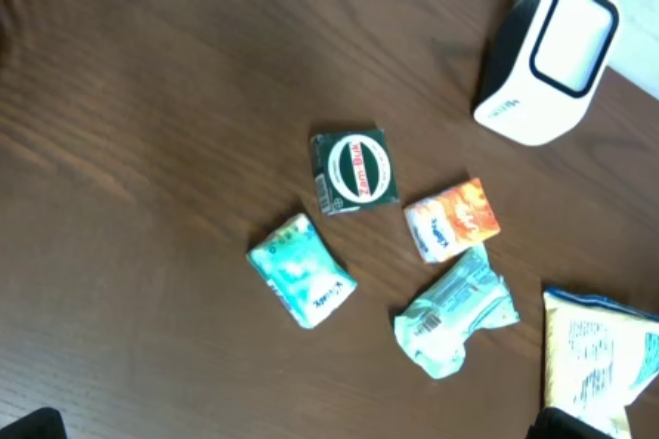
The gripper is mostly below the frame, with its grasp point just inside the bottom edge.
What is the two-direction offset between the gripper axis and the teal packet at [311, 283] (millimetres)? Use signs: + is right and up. [+14, -97]
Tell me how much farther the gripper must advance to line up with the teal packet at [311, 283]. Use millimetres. 248
